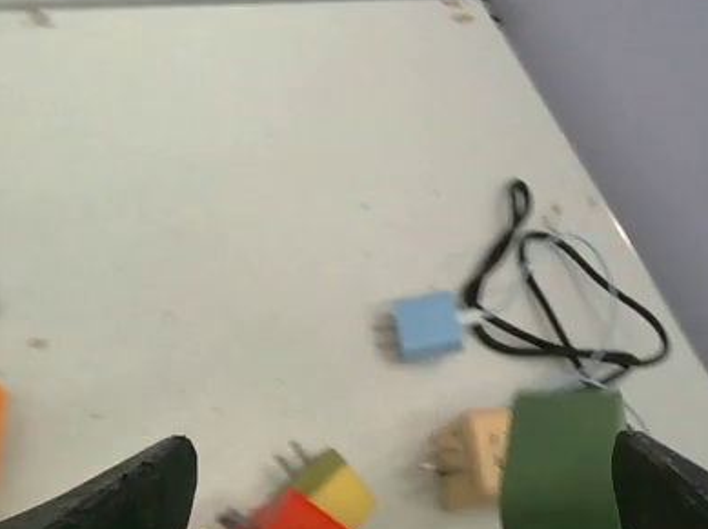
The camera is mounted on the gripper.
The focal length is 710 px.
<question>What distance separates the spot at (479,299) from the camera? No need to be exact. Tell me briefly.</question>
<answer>About 56 centimeters.</answer>
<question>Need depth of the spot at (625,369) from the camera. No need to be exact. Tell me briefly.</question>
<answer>Somewhere near 57 centimeters.</answer>
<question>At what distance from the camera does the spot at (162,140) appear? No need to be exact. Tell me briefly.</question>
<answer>Estimated at 48 centimeters.</answer>
